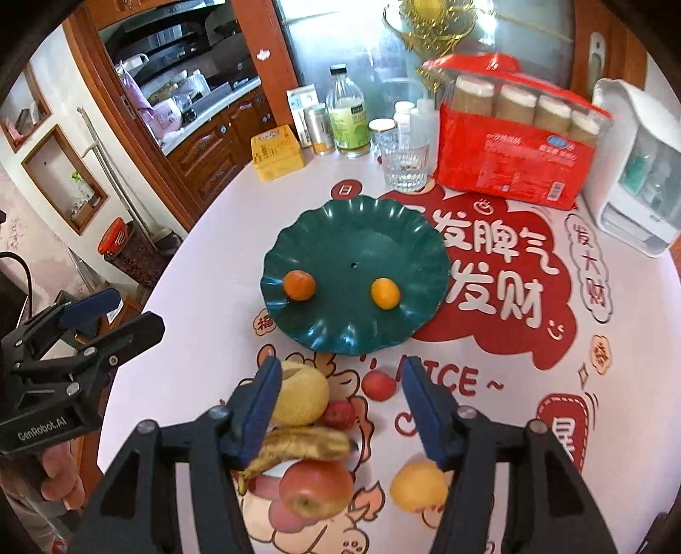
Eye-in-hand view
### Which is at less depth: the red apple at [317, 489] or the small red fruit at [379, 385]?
The red apple.

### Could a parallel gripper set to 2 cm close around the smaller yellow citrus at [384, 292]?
No.

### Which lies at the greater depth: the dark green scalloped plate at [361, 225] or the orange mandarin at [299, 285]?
The dark green scalloped plate.

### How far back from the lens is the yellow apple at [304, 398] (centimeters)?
21.6 cm.

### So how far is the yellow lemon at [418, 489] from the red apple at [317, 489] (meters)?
0.087 m.

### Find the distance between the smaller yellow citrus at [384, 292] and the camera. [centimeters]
28.7 cm.

